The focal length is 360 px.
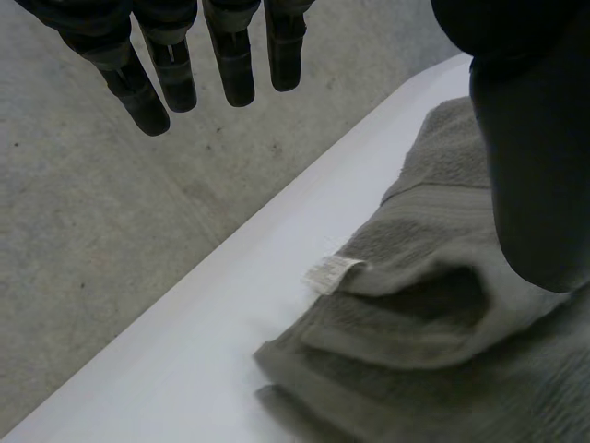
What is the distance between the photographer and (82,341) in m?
0.568

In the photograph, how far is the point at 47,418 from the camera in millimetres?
475

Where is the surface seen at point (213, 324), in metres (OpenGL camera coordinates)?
(-0.091, -0.110, -0.398)

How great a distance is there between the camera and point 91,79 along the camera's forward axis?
0.572 metres

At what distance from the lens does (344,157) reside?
655mm

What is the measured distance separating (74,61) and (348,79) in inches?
21.31

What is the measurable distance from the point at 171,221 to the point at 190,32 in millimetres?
340

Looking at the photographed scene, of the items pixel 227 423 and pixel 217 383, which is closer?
pixel 227 423

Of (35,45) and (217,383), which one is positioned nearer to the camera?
(217,383)

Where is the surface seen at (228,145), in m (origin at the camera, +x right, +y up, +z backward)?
(-0.128, 0.150, -0.685)

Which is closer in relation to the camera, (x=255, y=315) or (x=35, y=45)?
(x=255, y=315)

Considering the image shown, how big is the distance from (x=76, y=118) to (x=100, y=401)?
0.417m

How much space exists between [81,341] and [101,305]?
6.0 centimetres

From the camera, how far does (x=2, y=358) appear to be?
0.520 metres

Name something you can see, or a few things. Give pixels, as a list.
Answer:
- small white label (332,273)

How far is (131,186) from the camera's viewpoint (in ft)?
1.975

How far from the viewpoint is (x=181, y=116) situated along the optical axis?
2.098ft

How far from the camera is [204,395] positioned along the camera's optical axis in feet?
0.960
